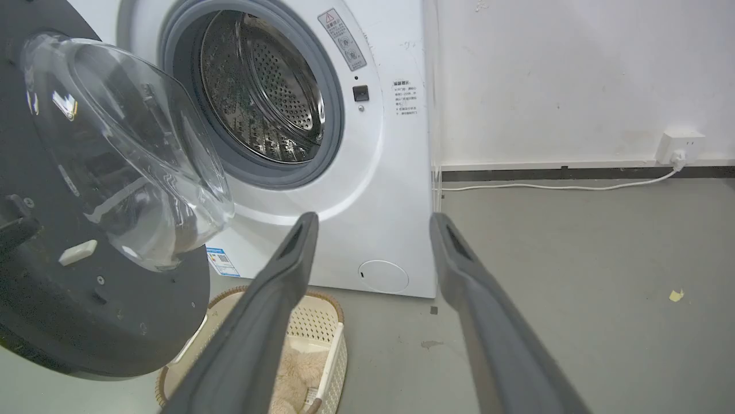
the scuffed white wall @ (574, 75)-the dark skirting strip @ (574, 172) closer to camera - The scuffed white wall
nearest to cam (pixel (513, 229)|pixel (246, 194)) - Pixel (246, 194)
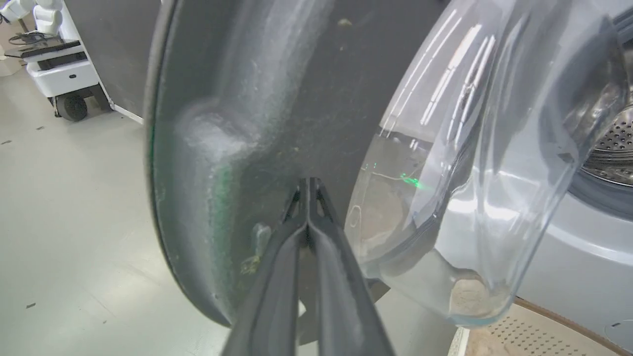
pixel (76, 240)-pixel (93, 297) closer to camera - Pixel (93, 297)
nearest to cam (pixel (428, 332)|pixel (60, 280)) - Pixel (428, 332)
